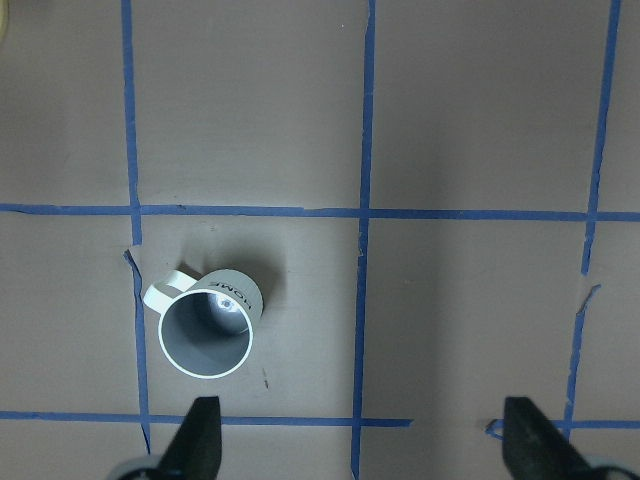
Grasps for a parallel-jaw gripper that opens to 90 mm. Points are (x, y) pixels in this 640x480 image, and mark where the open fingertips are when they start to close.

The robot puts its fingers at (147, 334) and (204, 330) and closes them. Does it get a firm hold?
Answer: Yes

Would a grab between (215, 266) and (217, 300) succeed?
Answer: Yes

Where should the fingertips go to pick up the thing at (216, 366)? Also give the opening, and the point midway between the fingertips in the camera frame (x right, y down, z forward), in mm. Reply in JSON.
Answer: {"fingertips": [[203, 298], [204, 267]], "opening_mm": 29, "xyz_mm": [-113, 41, 433]}

